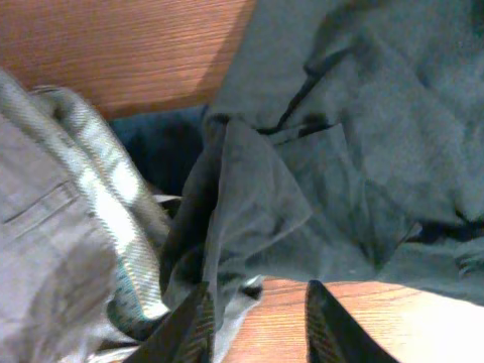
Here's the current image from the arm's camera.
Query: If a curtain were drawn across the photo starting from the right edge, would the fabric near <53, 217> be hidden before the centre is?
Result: no
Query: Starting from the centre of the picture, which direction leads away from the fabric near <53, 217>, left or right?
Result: right
